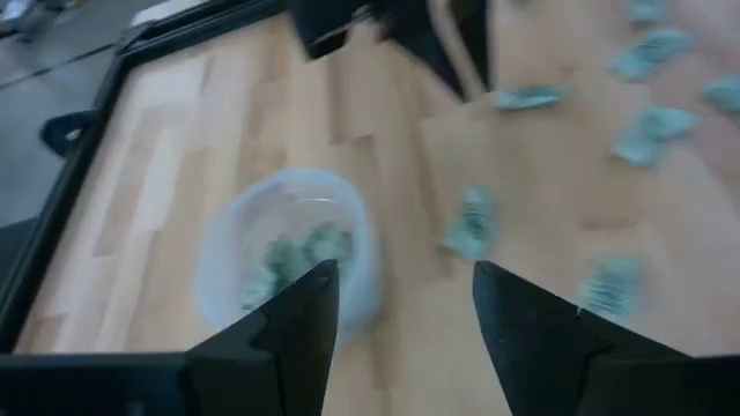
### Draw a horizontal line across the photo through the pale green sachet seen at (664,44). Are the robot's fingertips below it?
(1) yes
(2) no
(1) yes

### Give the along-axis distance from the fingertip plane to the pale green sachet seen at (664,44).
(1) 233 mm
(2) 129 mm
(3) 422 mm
(1) 233 mm

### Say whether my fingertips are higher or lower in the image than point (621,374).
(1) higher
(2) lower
(1) higher

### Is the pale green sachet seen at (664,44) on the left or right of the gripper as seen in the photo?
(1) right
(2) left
(1) right

